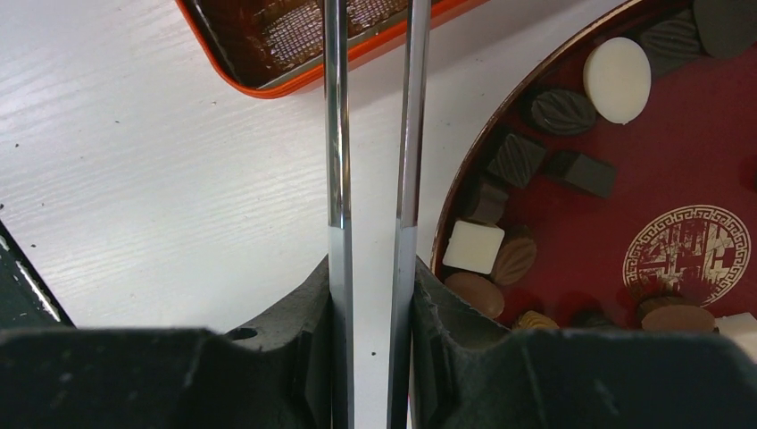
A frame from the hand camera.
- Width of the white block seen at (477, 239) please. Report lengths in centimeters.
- ~2.7cm
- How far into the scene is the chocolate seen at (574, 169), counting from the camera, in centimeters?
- ~18.4cm
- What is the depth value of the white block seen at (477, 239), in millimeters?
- ~206mm
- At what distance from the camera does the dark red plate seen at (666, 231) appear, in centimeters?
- ~21.8cm
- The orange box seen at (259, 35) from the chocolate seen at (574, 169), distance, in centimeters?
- ~16.7cm
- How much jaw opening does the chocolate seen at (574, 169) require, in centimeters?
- ~1.7cm
